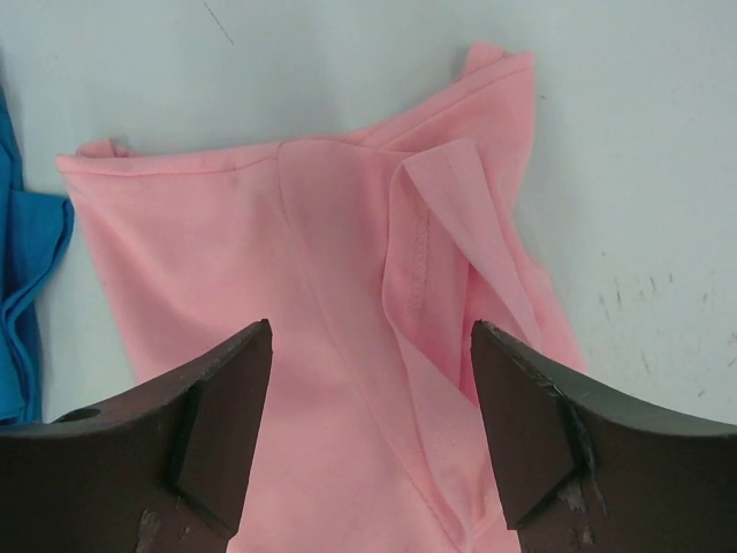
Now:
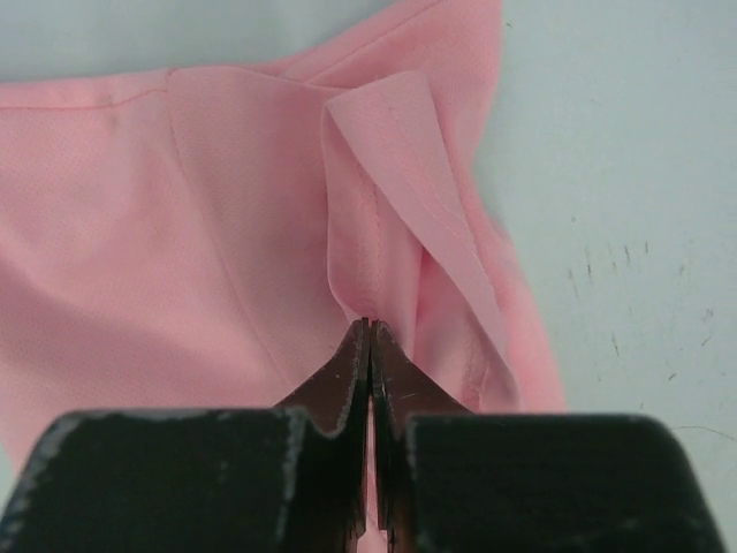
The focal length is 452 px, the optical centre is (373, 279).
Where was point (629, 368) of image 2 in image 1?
[659, 384]
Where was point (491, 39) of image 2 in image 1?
[527, 110]
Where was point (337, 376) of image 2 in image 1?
on the gripper
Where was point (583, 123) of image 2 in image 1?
[609, 174]
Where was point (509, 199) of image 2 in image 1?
[546, 237]
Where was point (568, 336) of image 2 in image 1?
[601, 355]
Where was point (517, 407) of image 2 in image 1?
hidden
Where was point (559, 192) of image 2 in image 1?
[589, 231]
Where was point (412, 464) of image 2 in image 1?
on the gripper
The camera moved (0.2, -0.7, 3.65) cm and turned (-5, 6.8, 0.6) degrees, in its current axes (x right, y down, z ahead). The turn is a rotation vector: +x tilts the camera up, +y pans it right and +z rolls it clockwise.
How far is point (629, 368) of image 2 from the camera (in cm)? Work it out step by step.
Same point in image 1: (659, 384)
Lens distortion: small
With the camera's turn undone = (659, 384) rotated by (5, -6.8, -0.6) degrees = (586, 335)
Shift in x = 586 − 629 = -43 px
Pixels from centre = 586 − 373 = 213 px
Depth = (focal length × move right − pixels from centre × move ahead) ÷ shift = (452 × 0.2 − 213 × 3.65) ÷ (-43) = (90.4 − 777.45) ÷ (-43) = -687.05 ÷ (-43) = 16.0 cm
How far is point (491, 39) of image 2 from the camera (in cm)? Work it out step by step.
Same point in image 1: (527, 110)
Lens distortion: small
With the camera's turn undone = (527, 110) rotated by (5, -6.8, -0.6) degrees = (472, 69)
Shift in y = 69 − 39 = 30 px
Pixels from centre = 69 − 279 = -210 px
Depth = (focal length × move down − pixels from centre × move ahead) ÷ shift = (452 × (-0.7) − (-210) × 3.65) ÷ 30 = (-316.4 − (-766.5)) ÷ 30 = 450.1 ÷ 30 = 15.0 cm
